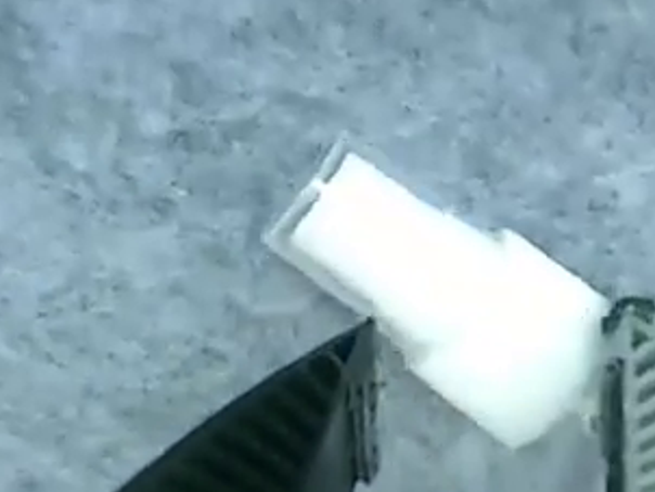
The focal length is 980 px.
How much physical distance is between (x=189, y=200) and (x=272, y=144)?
0.01m

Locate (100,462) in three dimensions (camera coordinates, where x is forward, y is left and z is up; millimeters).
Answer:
(161, 36, -34)

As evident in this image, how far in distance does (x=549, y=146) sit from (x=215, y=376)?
0.201ft

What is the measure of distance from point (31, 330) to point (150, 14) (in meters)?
0.06

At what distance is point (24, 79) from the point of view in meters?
0.12

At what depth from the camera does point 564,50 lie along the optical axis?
110mm

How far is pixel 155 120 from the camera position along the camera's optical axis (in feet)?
0.41

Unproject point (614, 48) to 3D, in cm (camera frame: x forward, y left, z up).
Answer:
(10.9, -3.3, 2.2)

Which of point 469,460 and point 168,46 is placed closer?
point 168,46

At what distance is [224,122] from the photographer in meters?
0.12

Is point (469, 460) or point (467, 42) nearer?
point (467, 42)

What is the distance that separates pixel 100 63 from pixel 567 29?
5.6cm

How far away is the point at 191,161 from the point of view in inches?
5.00

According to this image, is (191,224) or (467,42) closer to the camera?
(467,42)

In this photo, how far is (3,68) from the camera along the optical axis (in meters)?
0.12

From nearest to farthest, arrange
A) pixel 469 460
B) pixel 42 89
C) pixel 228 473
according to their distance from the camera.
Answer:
1. pixel 228 473
2. pixel 42 89
3. pixel 469 460

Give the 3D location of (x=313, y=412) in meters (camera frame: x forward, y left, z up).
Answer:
(0.114, 0.002, -0.019)

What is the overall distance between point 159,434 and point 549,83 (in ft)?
0.27

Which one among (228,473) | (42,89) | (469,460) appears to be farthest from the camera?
(469,460)

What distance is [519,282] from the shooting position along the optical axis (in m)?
0.12

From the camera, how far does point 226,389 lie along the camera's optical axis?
0.15m

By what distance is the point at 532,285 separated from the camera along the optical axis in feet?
0.39
